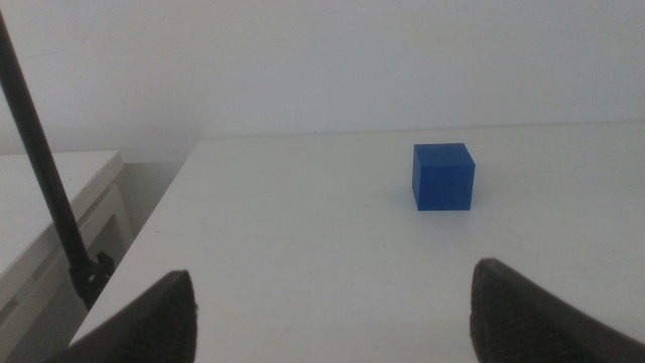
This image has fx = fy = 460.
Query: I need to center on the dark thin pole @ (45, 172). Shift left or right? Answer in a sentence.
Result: I'd say left.
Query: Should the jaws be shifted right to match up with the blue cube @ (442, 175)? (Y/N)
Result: Y
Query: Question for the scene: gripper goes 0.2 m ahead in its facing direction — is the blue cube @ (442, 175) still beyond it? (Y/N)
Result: Y
